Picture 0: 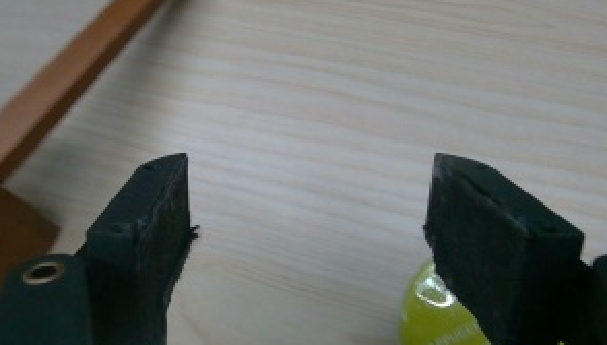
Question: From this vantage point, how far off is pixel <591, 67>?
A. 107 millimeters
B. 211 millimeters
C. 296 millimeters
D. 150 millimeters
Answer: B. 211 millimeters

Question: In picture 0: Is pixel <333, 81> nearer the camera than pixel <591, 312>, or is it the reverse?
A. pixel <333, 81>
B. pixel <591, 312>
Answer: B. pixel <591, 312>

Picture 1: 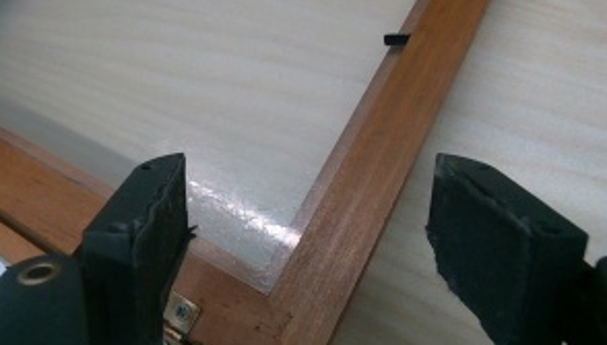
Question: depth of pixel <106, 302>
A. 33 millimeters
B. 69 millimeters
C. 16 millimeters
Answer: B. 69 millimeters

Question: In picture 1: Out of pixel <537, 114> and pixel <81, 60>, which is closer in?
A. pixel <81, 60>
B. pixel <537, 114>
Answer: B. pixel <537, 114>

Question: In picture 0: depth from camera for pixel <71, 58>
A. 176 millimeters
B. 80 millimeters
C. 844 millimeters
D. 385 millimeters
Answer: A. 176 millimeters

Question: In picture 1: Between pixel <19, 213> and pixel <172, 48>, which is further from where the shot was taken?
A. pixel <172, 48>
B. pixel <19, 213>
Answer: A. pixel <172, 48>

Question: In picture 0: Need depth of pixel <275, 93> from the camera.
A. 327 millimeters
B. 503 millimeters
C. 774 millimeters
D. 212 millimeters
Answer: D. 212 millimeters

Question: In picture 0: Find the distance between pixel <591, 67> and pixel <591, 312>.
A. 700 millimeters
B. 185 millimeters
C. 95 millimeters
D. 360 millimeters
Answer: B. 185 millimeters

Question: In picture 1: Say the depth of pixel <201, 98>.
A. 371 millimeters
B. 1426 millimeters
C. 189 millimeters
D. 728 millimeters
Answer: C. 189 millimeters

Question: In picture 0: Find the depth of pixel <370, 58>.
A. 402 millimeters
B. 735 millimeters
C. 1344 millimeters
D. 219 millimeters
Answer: D. 219 millimeters

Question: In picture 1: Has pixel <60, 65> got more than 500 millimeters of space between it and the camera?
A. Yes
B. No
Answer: B. No

